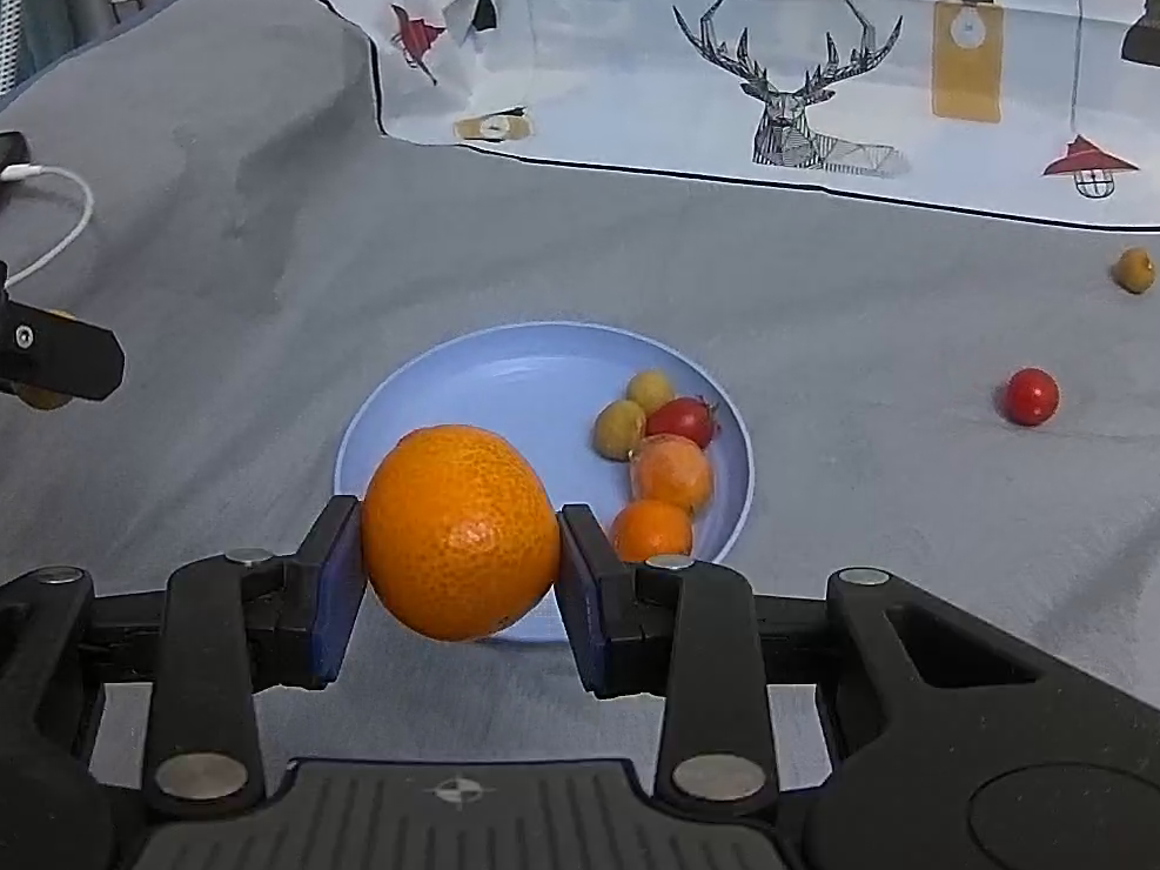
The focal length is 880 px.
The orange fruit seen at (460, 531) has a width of 28 mm.
